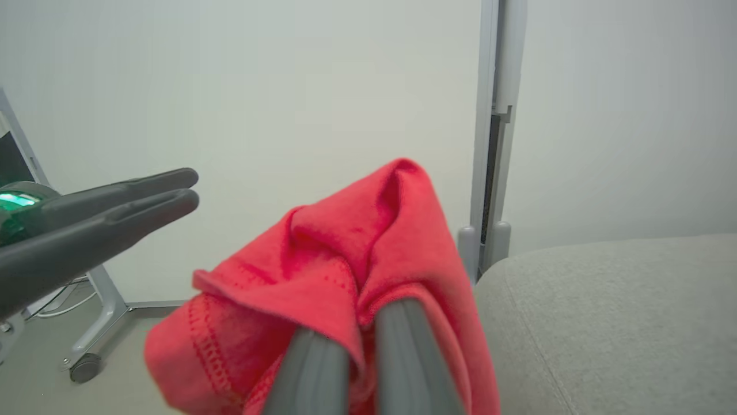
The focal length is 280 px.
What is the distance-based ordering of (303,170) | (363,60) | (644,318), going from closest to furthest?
(644,318) → (363,60) → (303,170)

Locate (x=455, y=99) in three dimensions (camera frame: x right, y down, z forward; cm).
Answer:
(16.7, -19.9, 52.6)

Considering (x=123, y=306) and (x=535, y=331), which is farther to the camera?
(x=123, y=306)

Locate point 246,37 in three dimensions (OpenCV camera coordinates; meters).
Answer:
(-0.208, -0.293, 0.484)

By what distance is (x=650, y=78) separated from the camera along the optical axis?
502 millimetres

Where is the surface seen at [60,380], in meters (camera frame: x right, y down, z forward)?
(-0.745, 0.428, 0.631)

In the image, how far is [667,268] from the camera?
29.8 cm

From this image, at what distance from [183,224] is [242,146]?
25.0cm

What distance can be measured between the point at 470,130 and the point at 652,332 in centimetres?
41.2

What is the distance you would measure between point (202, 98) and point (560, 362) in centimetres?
65.8

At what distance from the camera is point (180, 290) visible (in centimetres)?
73.0

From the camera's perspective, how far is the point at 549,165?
58.5 cm

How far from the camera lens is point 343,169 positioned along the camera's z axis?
585mm

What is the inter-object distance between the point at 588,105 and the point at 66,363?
1.254 meters

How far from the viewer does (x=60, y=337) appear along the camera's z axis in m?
0.758

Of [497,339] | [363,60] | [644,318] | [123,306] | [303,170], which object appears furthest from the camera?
[123,306]

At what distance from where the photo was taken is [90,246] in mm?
99

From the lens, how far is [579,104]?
528 mm

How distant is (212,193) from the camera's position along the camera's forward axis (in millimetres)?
611

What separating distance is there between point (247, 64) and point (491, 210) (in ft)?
1.899

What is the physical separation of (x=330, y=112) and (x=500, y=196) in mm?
405

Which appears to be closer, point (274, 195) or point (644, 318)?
point (644, 318)

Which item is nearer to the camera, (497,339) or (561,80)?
(497,339)
